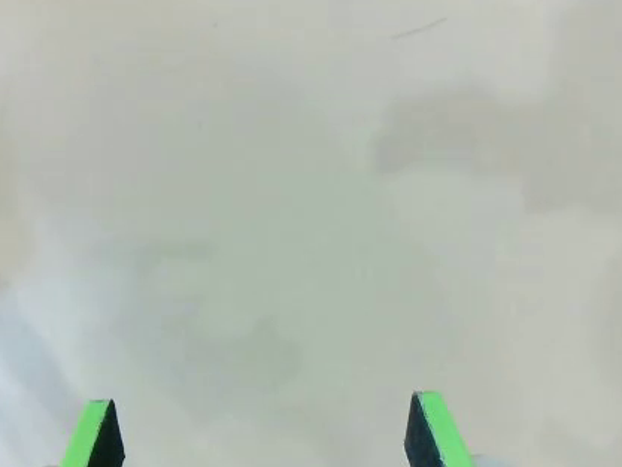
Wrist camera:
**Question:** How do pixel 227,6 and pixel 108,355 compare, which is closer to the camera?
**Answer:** pixel 227,6

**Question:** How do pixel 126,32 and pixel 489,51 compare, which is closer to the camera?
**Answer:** pixel 489,51

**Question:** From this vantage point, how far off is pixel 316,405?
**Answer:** approx. 36.5 cm

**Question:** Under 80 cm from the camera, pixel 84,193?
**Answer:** yep

